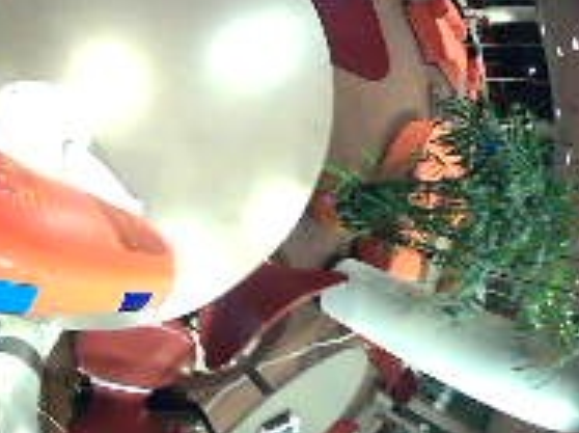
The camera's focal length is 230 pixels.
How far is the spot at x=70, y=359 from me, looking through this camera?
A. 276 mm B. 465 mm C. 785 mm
C.
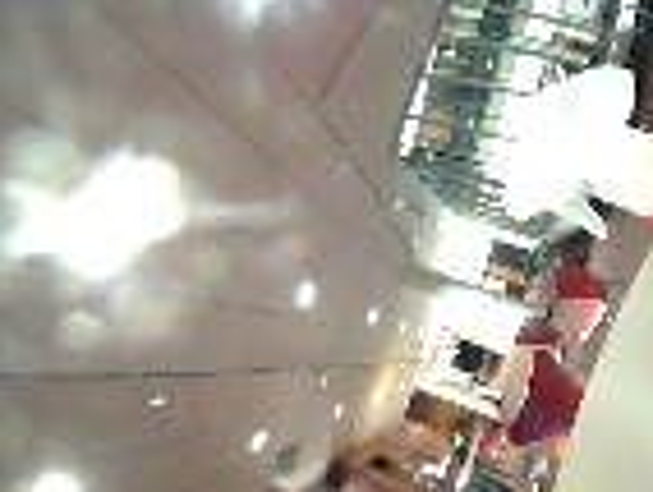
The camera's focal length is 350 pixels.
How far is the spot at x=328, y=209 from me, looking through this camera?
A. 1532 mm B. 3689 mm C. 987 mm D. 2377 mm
B.
